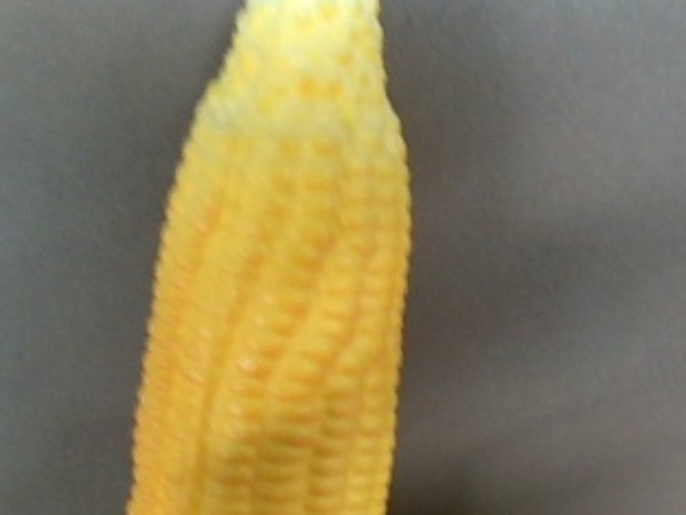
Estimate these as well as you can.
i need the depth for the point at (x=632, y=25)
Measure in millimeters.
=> Estimated at 162 millimeters.
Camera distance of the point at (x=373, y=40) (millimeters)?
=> Roughly 142 millimeters.
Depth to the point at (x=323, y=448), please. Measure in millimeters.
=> The camera is 148 millimeters from the point at (x=323, y=448).
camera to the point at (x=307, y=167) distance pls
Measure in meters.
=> It's 0.138 meters away.
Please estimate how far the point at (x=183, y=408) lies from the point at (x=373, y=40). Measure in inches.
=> Best guess: 2.7 inches.
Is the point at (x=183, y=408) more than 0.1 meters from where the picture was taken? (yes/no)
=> yes
